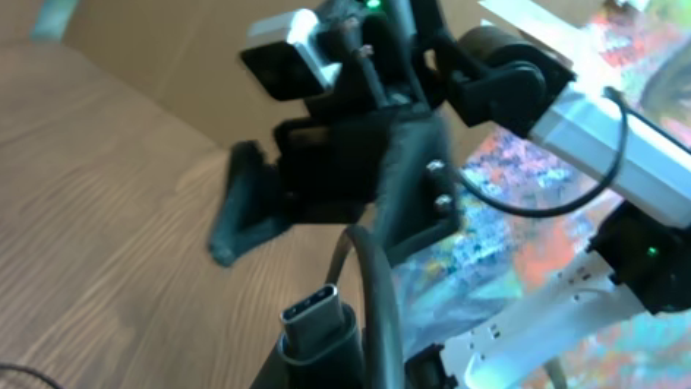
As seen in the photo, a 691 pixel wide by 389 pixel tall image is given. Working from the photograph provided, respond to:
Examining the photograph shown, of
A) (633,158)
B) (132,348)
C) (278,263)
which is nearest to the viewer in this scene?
(633,158)

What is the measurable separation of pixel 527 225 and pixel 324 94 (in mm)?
927

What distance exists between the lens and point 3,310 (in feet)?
1.450

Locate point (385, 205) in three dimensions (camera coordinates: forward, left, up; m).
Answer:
(0.216, -0.018, -0.005)

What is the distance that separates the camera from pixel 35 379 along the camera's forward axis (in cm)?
41.3

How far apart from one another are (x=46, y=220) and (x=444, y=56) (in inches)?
19.58

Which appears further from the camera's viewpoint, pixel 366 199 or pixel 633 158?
pixel 633 158

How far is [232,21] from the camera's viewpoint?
0.896 m

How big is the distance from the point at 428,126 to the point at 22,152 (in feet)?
1.977

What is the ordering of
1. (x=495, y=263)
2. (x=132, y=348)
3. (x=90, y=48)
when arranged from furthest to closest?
(x=495, y=263)
(x=90, y=48)
(x=132, y=348)

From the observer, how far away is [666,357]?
1199 mm

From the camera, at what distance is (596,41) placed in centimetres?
90.3

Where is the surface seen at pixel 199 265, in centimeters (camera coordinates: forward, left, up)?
(66.0, 20.3, -9.9)

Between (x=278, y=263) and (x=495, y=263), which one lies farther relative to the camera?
(x=495, y=263)

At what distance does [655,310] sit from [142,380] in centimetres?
49.4

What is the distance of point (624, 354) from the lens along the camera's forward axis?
1.200m

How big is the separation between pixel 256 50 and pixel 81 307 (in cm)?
39.5

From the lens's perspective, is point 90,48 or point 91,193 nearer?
point 91,193

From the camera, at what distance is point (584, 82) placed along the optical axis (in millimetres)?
352

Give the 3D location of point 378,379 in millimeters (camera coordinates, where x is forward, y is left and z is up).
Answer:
(72, -5, -28)

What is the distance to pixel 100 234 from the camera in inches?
23.25

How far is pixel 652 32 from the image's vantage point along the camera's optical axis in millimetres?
894

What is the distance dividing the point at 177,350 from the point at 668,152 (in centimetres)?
51.4
